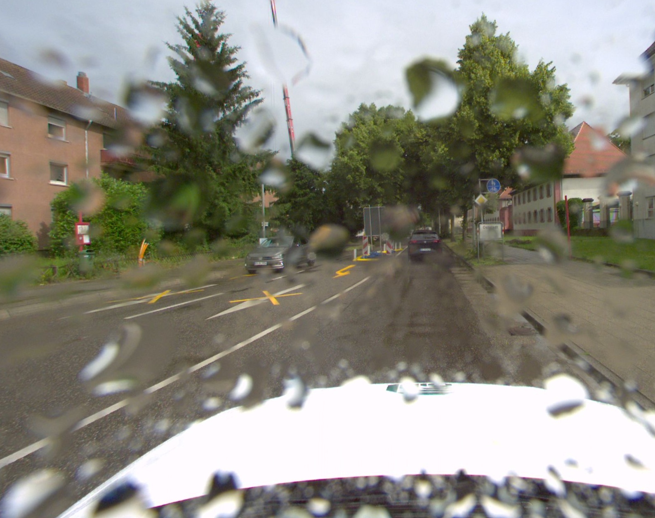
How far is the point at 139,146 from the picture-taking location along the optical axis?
1128 inches

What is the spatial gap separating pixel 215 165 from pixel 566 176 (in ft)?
117

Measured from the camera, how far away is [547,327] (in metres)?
5.68

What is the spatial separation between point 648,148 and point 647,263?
1820cm

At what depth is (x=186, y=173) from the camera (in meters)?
26.9

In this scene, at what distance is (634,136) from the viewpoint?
2395 centimetres

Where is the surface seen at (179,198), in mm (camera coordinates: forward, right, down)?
(30479, -9802, -4210)

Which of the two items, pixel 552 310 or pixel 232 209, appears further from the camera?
pixel 232 209

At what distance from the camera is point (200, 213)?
2793 cm

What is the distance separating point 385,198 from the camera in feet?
130

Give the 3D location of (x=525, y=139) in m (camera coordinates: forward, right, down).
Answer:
(15.77, 8.62, -5.11)

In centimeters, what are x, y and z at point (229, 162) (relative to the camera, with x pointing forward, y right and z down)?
(3007, -653, -680)

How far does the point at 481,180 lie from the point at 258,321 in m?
13.8

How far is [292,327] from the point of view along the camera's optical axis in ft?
22.6

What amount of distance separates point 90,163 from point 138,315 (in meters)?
25.9

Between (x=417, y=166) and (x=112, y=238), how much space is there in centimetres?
3515

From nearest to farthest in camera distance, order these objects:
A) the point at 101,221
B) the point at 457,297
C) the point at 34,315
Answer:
the point at 457,297
the point at 34,315
the point at 101,221

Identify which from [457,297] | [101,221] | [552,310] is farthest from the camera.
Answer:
[101,221]

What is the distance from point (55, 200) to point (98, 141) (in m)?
7.47

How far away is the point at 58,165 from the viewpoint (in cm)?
2824

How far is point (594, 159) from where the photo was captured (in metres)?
40.4

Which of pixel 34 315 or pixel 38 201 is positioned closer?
pixel 34 315

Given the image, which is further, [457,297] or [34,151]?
[34,151]
